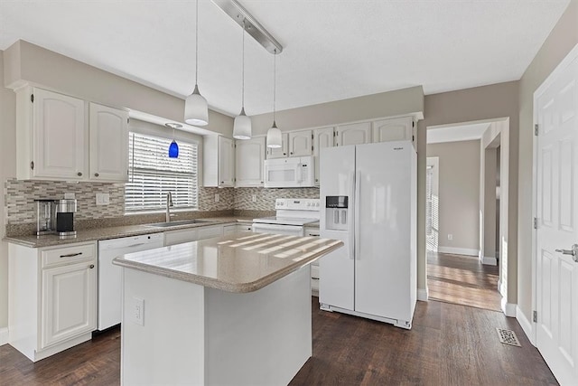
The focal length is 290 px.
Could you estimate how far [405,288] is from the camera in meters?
2.76

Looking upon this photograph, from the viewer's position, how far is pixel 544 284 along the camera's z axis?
2.19m

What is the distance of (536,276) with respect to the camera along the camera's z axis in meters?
2.38

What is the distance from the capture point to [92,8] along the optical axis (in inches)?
76.0

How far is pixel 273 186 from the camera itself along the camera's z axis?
4238 millimetres

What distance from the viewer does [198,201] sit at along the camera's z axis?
175 inches

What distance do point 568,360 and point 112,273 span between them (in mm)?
3451

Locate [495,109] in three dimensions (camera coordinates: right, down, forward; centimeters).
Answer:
(228, -92, 317)

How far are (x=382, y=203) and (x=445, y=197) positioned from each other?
4.05 metres

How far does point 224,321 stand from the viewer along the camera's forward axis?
4.64ft

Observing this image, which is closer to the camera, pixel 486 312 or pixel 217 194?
pixel 486 312

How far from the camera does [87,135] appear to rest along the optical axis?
270 centimetres

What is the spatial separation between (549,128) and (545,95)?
0.97ft

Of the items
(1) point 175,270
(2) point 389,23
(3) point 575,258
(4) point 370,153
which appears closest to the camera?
(1) point 175,270

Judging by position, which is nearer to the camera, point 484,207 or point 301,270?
point 301,270

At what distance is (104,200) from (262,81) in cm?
216

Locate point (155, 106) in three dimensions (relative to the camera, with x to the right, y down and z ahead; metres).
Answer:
(-1.55, -1.01, 3.35)

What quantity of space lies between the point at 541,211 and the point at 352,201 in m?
1.52

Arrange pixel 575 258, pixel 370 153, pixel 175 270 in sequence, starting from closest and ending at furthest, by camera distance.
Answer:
pixel 175 270
pixel 575 258
pixel 370 153

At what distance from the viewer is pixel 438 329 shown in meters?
2.76

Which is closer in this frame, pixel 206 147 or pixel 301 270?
pixel 301 270

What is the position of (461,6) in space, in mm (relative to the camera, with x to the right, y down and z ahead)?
(1146, -1233, 1903)

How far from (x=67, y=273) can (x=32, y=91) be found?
1.52 m
